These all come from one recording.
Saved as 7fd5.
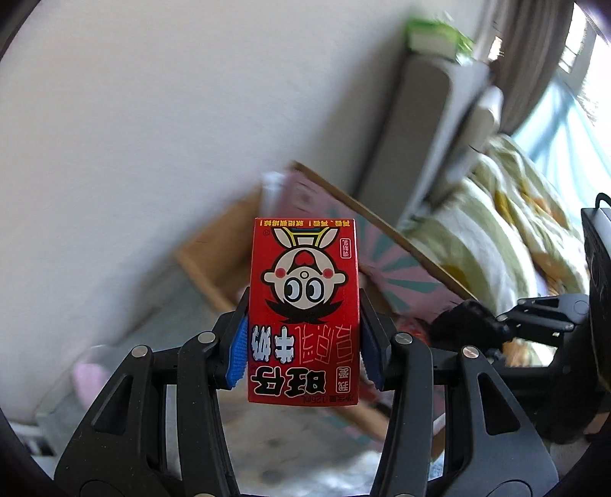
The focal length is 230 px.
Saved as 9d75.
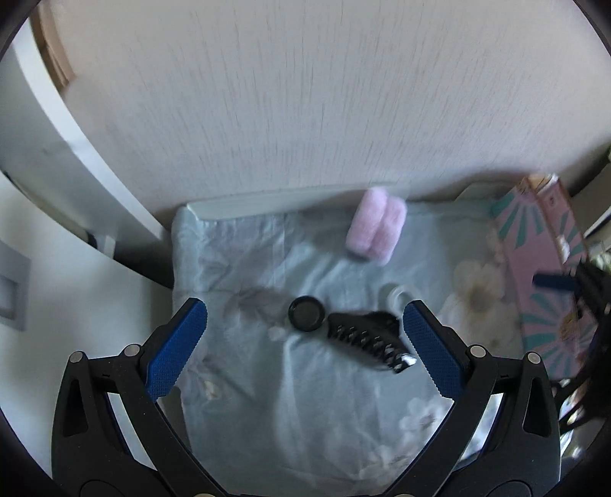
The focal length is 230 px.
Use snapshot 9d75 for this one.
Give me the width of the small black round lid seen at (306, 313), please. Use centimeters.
Best guess: 3.8 centimeters.

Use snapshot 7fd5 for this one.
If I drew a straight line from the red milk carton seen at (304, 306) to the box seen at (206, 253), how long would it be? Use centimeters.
Looks like 19.3 centimeters.

